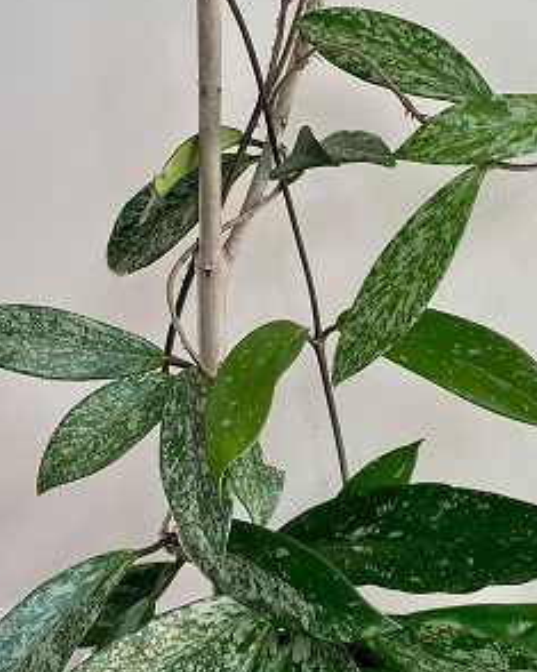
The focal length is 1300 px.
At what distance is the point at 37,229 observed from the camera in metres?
1.18

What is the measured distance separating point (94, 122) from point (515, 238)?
0.37 meters

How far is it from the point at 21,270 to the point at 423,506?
1.88ft

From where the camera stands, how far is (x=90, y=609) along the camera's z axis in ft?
2.63

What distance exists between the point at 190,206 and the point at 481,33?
25 cm

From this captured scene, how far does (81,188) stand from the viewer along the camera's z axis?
3.75 feet

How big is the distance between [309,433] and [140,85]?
1.06 ft

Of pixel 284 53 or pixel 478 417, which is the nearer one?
pixel 284 53

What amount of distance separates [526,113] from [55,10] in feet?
1.48

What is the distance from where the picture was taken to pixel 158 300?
44.7 inches

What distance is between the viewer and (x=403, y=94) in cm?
85

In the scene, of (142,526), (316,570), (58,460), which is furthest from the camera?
(142,526)

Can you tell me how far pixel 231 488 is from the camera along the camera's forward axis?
0.79 meters

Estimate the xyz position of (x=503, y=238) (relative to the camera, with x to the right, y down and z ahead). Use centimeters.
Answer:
(18, -7, 99)

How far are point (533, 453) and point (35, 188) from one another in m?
0.49

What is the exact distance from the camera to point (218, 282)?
0.82 metres

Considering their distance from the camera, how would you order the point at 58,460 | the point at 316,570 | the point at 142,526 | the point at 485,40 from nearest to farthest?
the point at 316,570, the point at 58,460, the point at 485,40, the point at 142,526

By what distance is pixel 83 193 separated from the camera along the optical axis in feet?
3.75

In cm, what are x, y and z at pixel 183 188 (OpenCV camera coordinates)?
(-6, -10, 91)

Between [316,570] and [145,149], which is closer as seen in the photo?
[316,570]

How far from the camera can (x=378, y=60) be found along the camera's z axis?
2.70 feet

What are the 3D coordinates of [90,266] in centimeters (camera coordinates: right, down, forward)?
(-16, -6, 116)
